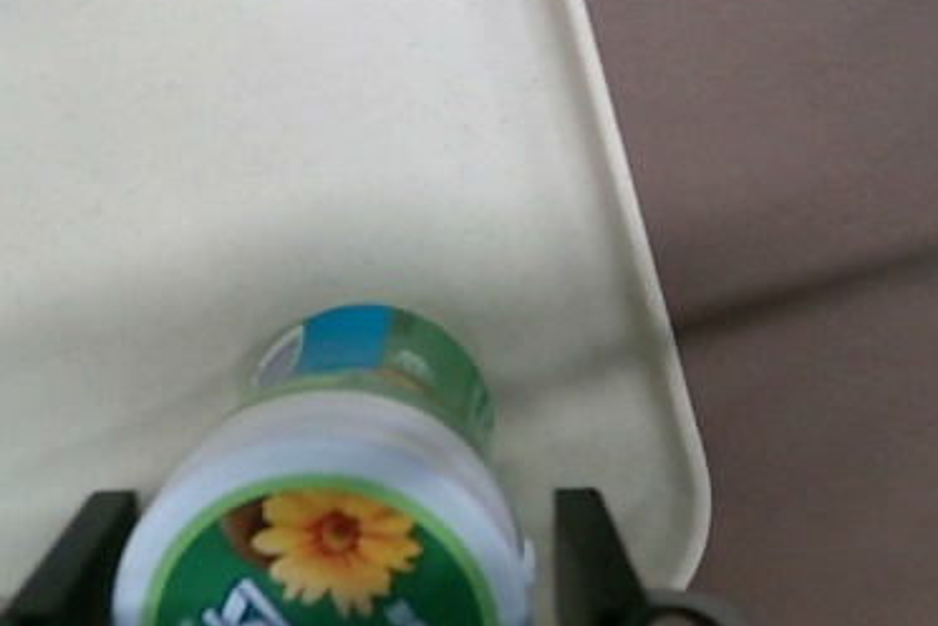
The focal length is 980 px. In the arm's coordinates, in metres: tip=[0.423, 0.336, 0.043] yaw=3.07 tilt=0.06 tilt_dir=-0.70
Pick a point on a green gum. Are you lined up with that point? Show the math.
Green gum: at (324, 599)
Spot straight below the gripper: (353, 519)
Offset right in the picture ~ 0.001 m
Offset up in the picture ~ 0.005 m (measured in the arm's xy plane; from this camera angle, the point appears below the landing spot)
Picture right, in the arm's axes = (cos(yaw), sin(yaw)) = (cos(3.07), sin(3.07)) = (-0.997, 0.072)
Picture up, in the arm's axes = (-sin(yaw), cos(yaw)) = (-0.072, -0.997)
Move = offset right * picture right + offset up * picture up = 0.001 * (-0.997, 0.072) + 0.005 * (-0.072, -0.997) = (-0.001, -0.005) m
Target = tip + move = (0.423, 0.336) + (-0.001, -0.005) = (0.422, 0.331) m
Length of the move = sqrt((-0.001)**2 + (-0.005)**2) = 0.005 m
Lined up (within 0.02 m)? 0.005 < 0.02, so yes
